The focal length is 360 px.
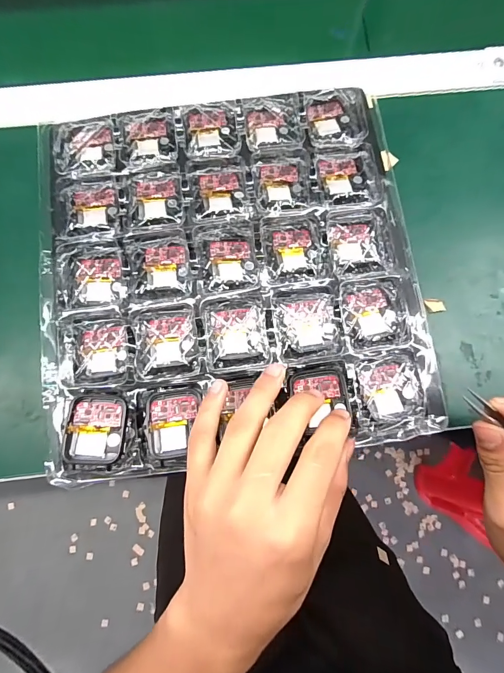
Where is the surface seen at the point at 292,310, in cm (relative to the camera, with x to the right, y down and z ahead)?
(2.9, -1.9, 26.2)

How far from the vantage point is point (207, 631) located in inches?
7.56

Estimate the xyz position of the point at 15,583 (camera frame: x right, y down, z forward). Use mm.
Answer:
(-578, 601, 877)

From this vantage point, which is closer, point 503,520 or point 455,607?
point 503,520

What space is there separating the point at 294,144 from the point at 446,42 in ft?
2.65

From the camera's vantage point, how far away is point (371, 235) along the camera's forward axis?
0.27 metres

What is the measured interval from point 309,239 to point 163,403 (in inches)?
6.28

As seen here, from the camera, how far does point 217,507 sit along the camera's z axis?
187 millimetres

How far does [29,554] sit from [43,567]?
48 mm

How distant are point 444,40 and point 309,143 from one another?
0.80 meters

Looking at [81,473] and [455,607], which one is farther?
[455,607]

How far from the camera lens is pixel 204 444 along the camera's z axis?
0.22m

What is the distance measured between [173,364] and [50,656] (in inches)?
40.17

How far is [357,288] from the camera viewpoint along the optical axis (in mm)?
266

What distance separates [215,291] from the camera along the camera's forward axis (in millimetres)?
260

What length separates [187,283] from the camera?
0.863 ft

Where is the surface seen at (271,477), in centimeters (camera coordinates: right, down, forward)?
(1.0, 7.3, 18.7)

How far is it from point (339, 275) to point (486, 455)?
0.15 meters

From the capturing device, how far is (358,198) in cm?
27.4

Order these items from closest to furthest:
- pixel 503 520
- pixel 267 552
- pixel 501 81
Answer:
pixel 267 552 → pixel 503 520 → pixel 501 81

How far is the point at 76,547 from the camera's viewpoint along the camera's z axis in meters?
0.89

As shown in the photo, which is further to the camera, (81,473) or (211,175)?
(211,175)

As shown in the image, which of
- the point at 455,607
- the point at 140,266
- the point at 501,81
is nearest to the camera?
the point at 140,266
